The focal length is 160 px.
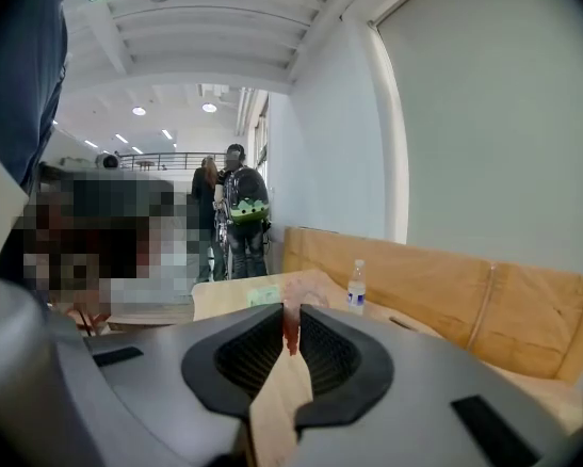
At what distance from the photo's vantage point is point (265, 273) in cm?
159.2

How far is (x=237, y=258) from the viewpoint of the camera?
1.445m

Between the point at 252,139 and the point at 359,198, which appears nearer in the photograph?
the point at 359,198

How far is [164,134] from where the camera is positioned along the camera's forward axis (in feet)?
16.352

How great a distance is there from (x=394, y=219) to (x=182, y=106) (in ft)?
23.609

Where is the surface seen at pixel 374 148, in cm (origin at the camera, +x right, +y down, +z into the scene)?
(41.4, -42.2, 69.1)

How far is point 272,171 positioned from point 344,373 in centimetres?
288.6

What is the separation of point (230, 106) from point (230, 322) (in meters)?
7.119

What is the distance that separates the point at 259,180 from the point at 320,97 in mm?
901

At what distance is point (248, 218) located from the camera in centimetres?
120.8

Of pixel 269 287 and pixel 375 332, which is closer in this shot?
pixel 375 332

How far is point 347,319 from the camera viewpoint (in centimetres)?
8.2

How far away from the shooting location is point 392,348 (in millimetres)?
52

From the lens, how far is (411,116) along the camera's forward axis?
60.9cm

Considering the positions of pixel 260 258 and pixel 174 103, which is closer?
pixel 260 258

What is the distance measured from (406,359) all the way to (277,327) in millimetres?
77

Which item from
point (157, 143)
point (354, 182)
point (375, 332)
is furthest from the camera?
point (157, 143)

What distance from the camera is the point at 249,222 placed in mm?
1307

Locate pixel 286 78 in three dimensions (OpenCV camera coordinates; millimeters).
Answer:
(-78, -1924, 1523)

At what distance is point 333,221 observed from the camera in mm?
1086

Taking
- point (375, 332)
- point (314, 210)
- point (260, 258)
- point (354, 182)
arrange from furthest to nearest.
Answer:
point (260, 258)
point (314, 210)
point (354, 182)
point (375, 332)

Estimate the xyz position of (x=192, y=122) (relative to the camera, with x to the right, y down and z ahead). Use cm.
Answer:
(-392.4, -433.3, 497.9)

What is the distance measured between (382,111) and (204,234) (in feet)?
7.170
